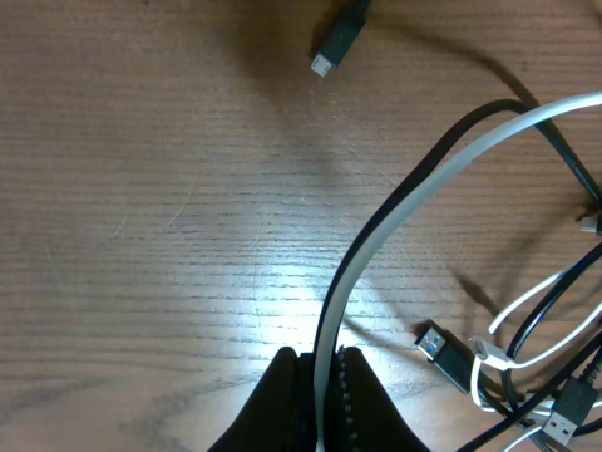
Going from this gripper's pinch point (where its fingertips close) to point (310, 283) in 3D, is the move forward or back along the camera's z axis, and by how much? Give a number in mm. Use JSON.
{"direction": "forward", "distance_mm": 99}

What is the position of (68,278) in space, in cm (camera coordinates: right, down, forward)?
(-10.6, 2.4, 19.0)

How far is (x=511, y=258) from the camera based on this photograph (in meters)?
0.192

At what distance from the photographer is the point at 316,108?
0.168 metres

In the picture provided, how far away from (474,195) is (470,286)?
4.7 centimetres

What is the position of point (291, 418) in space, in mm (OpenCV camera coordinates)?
(-2, 33, 69)

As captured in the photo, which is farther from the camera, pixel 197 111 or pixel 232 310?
pixel 232 310

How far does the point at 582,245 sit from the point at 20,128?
25.6 cm

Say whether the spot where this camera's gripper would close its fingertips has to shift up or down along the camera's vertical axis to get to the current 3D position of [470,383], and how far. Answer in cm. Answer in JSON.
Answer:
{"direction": "down", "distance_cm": 4.6}

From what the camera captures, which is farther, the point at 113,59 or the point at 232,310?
the point at 232,310

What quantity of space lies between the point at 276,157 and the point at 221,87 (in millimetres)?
35

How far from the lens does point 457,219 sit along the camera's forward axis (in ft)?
0.607

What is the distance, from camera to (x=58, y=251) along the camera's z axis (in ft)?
0.610

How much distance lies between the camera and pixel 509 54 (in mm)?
163

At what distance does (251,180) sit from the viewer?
0.581 feet

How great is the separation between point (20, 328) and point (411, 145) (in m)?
0.200

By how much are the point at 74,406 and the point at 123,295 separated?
2.82 inches

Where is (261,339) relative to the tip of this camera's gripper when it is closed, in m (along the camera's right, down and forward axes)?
(-0.023, 0.022, 0.108)

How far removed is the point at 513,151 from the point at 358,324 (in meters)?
0.108

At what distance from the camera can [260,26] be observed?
15.8cm

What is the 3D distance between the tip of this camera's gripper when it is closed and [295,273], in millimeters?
98

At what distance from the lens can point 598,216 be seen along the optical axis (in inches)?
7.18

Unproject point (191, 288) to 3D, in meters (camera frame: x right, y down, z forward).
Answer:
(-0.051, 0.029, 0.193)

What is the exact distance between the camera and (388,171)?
0.177 m
